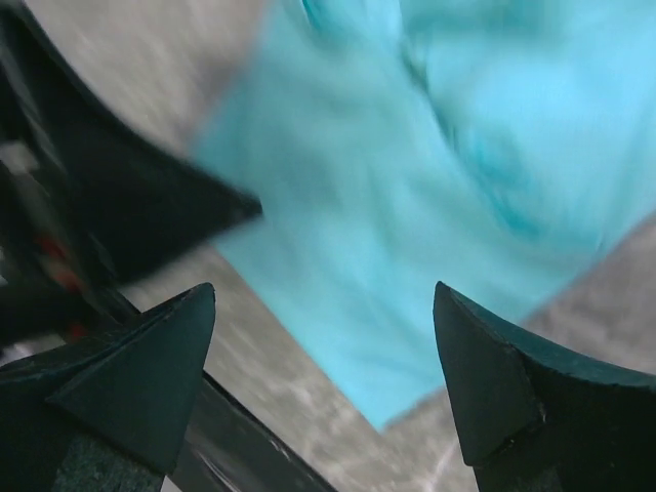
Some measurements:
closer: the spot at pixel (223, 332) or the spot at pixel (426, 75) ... spot at pixel (426, 75)
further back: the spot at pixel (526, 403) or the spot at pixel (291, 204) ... spot at pixel (291, 204)
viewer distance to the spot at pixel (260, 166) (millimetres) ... 275
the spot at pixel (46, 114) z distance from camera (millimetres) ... 124
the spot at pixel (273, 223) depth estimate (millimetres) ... 279
